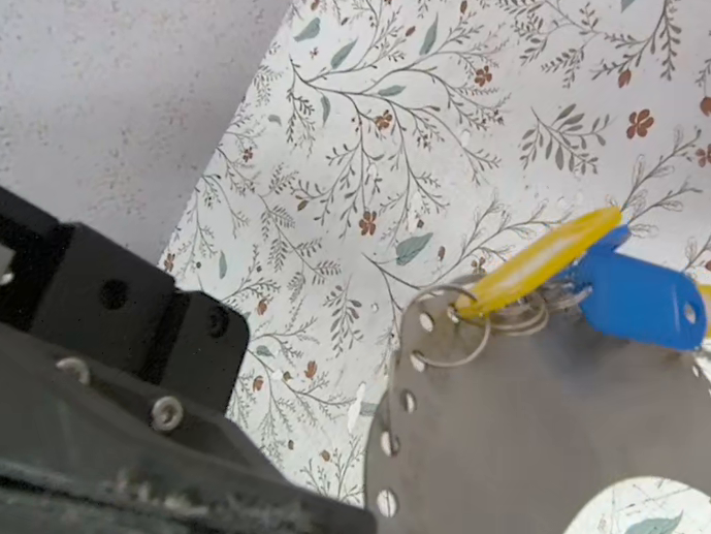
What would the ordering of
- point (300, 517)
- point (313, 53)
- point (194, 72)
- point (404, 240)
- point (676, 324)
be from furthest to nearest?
point (194, 72) > point (313, 53) > point (404, 240) > point (676, 324) > point (300, 517)

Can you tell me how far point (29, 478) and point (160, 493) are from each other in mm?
22

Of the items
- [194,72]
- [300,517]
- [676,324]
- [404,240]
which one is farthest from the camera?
[194,72]

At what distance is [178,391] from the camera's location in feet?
0.565

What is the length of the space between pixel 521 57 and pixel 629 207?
0.135 m

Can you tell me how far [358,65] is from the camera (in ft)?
1.833

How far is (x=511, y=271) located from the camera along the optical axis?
0.472 feet

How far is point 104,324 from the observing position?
168mm

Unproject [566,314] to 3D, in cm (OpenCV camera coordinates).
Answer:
(4.9, 1.0, 15.4)

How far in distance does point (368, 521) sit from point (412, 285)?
1.157 ft

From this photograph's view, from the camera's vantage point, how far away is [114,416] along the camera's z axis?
0.116 metres

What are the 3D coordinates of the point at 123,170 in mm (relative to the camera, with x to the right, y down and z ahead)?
(-210, -86, 711)

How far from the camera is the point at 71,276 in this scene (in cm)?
16.3

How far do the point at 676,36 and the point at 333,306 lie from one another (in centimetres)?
28.0

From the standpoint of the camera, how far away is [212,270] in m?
0.626

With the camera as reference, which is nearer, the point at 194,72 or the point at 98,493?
the point at 98,493

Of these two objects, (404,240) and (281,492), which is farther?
(404,240)

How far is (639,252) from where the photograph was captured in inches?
13.53

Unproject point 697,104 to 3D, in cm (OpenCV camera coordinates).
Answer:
(18.2, -8.1, 34.0)

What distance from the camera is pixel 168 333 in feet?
0.571

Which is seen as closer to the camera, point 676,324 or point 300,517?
point 300,517

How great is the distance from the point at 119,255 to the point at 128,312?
0.48 inches

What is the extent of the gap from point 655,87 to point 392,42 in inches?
9.09
